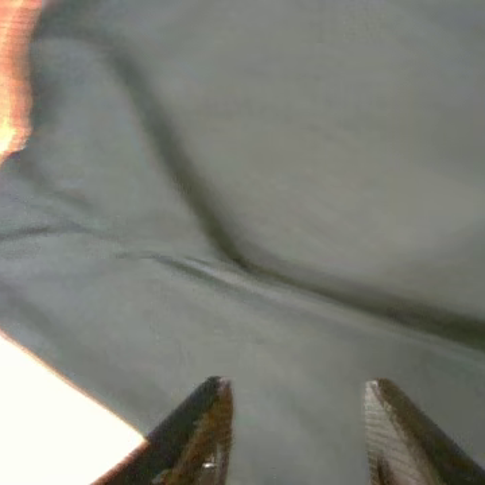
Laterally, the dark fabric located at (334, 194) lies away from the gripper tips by 0.7 in to the right.
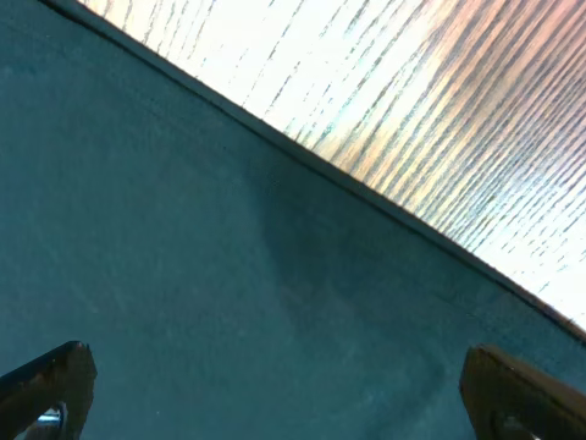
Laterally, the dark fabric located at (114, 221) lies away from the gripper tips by 3.3 in to the left.
